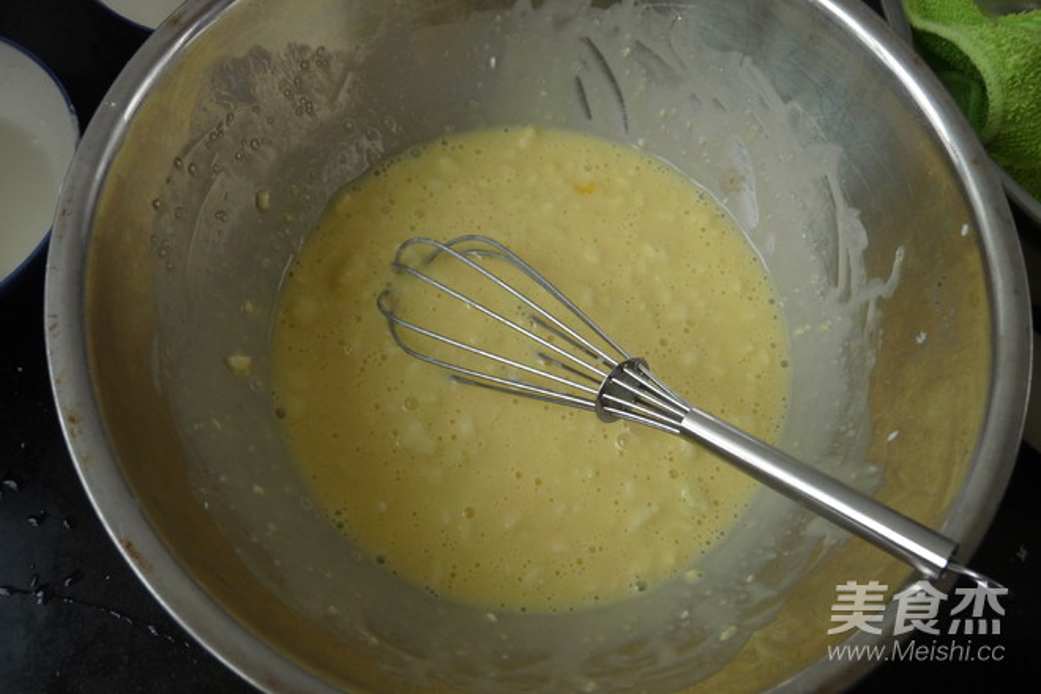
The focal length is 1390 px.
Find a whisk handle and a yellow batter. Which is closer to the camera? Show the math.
Whisk handle: at (825, 494), depth ≈ 39.2 cm
Yellow batter: at (505, 450), depth ≈ 52.3 cm
Depths: 39.2 < 52.3
Closer to the camera: whisk handle
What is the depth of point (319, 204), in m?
0.565
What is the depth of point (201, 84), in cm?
49.5
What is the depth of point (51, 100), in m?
0.575
